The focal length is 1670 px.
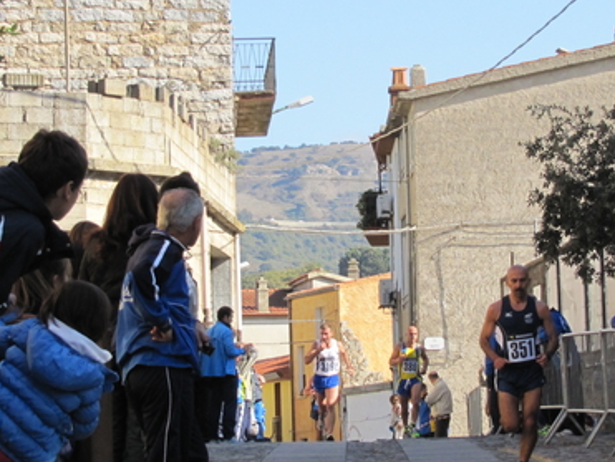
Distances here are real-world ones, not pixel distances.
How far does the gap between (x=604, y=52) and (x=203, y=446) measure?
40153 mm

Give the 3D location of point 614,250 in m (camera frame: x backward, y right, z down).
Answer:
(-21.74, 4.00, 0.26)

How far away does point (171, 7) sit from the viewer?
35.9m

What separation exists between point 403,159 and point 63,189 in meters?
48.3

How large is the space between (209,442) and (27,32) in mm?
16013

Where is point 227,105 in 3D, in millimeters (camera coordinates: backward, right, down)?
(-35623, -1686, -2669)

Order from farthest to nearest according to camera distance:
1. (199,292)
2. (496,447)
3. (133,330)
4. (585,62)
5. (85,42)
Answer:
(585,62)
(85,42)
(199,292)
(496,447)
(133,330)

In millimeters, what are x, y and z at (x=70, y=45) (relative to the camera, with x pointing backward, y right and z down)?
(-35781, -5033, -3940)

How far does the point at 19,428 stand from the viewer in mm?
5526

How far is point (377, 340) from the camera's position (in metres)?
76.2

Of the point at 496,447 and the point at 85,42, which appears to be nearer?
the point at 496,447

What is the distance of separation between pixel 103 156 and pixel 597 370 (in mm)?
10564

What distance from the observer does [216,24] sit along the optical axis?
3580 cm

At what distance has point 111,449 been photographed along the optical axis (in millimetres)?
6662

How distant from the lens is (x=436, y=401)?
28.4 metres

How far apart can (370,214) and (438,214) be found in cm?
1371

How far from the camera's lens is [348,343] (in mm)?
74245

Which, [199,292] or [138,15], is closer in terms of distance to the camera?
[199,292]

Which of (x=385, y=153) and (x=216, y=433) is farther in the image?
(x=385, y=153)

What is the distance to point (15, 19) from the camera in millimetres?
35346

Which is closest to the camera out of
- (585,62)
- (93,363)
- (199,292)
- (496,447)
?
(93,363)

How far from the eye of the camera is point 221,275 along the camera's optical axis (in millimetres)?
33963

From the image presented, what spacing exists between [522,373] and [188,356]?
657 centimetres
